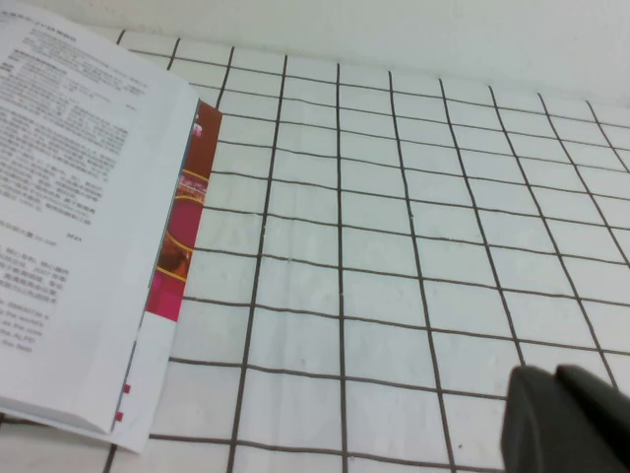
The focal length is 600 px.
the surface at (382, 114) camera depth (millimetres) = 487
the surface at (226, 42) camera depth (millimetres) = 531
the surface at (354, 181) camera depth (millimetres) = 411
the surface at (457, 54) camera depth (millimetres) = 540
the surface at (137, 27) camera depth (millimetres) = 522
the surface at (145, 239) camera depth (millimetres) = 324
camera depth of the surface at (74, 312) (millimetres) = 278
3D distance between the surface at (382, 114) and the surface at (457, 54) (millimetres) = 111
